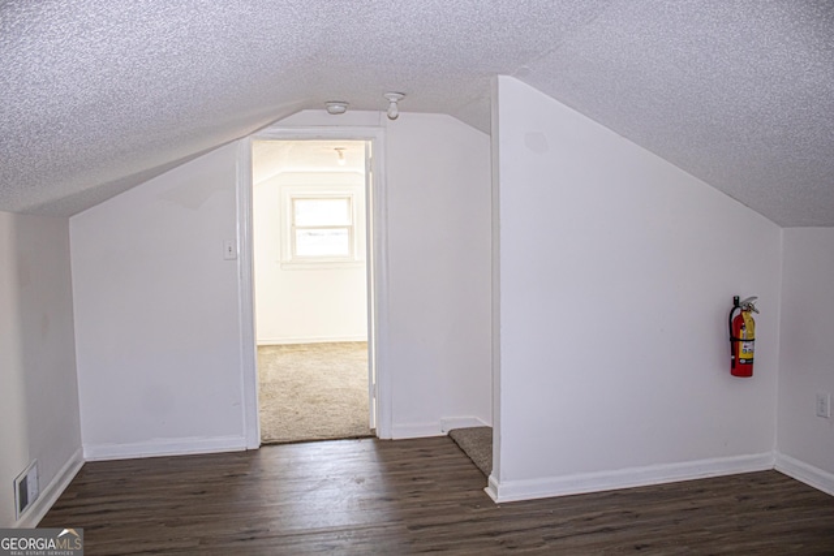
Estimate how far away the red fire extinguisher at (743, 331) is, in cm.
312.9
